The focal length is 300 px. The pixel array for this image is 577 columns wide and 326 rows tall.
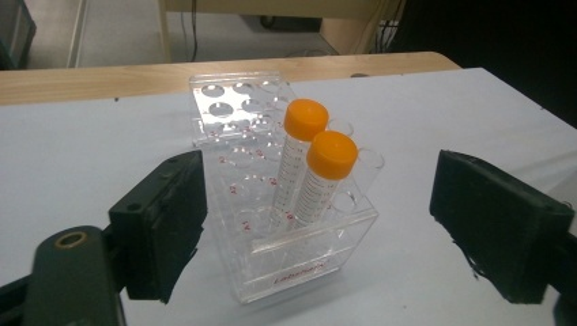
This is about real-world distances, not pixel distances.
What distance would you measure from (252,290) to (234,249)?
35mm

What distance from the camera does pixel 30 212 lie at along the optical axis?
0.682ft

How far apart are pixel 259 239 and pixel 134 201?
0.276 ft

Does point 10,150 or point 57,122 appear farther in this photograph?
point 57,122

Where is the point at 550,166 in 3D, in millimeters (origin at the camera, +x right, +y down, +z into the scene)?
(323, 4, 361)

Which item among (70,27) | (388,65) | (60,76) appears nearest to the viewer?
(60,76)

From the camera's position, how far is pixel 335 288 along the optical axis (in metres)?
0.209

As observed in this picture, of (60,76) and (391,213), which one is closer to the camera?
(391,213)

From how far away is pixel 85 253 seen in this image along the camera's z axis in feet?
0.188

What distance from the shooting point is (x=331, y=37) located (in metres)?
2.153

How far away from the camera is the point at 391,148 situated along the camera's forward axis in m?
0.331

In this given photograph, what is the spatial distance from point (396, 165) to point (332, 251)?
0.163m

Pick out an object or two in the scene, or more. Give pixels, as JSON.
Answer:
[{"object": "clear rack", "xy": [272, 204]}]

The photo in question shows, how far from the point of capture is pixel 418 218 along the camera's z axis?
26.7cm

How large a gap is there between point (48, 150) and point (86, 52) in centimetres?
170.2

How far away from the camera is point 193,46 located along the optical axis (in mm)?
1784

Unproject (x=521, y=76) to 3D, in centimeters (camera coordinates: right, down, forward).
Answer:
(75.8, -28.1, 95.0)

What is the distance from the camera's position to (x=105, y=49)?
162.6 cm
